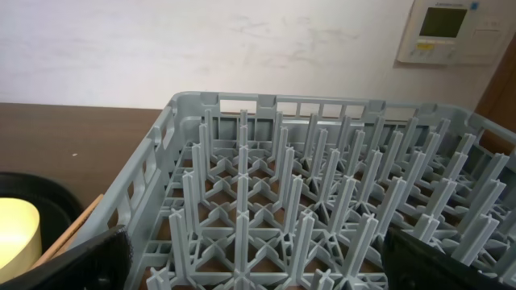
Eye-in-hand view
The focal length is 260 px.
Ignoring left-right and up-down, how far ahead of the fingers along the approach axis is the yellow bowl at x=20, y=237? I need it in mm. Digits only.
112
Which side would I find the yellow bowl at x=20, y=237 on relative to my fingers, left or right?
left
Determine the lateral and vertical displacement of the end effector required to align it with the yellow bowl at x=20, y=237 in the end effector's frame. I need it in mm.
left 222; down 110
